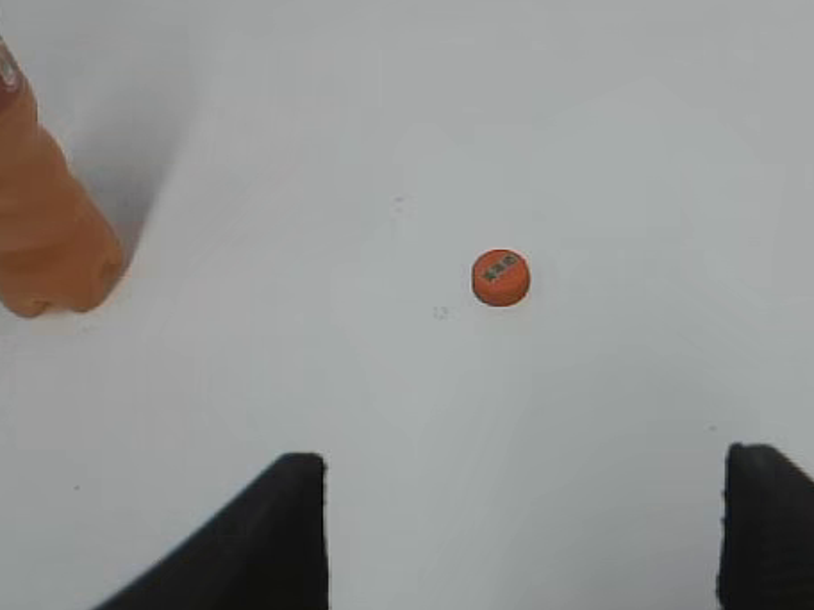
approach-axis distance from the jaw tips to the orange cap @ (502, 279):
320 mm
the bottle @ (45, 248) depth along approach from the fingertips:
305 mm
side offset from the jaws to the orange cap @ (502, 279):
left 7 mm
